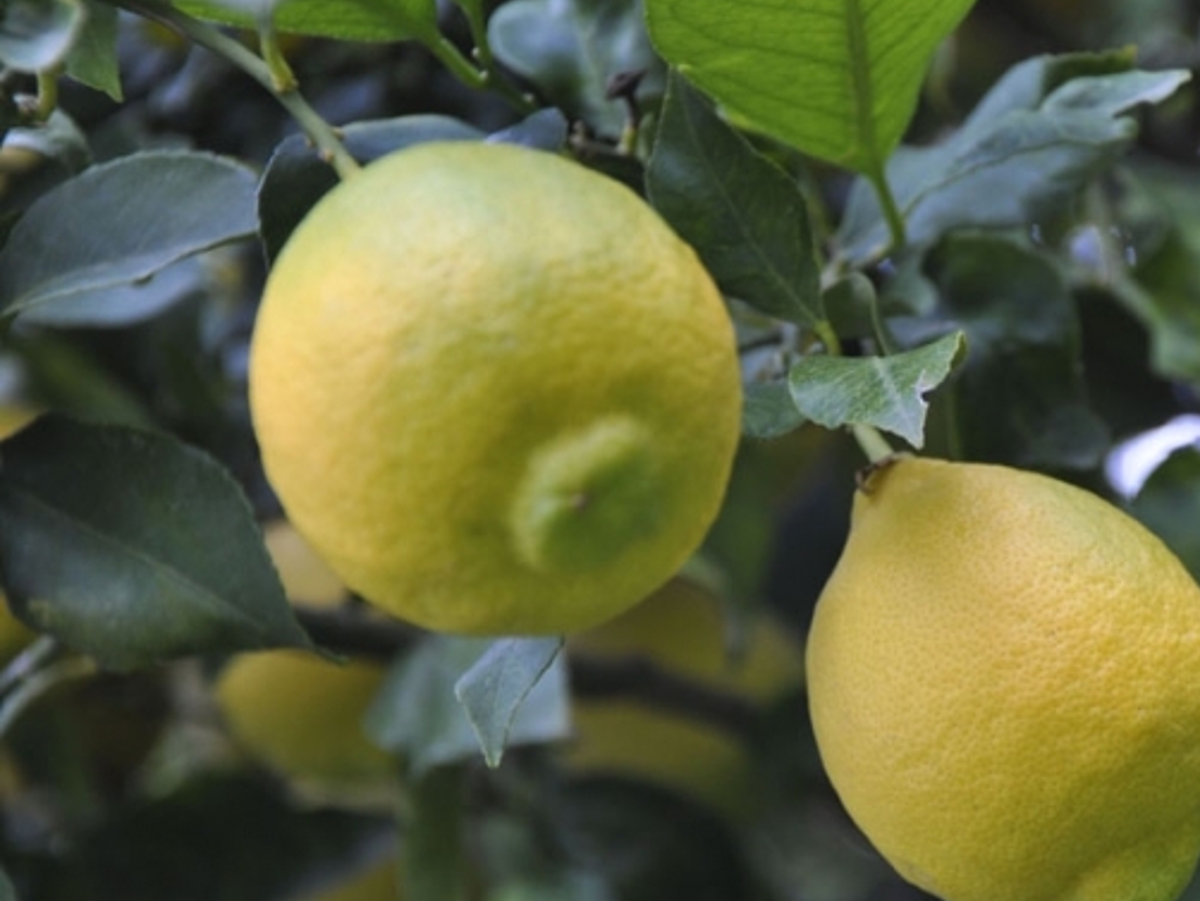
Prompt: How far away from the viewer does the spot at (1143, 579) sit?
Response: Roughly 0.418 m

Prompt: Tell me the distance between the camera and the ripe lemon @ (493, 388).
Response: Roughly 0.380 m

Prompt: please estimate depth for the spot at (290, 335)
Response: Roughly 0.387 m

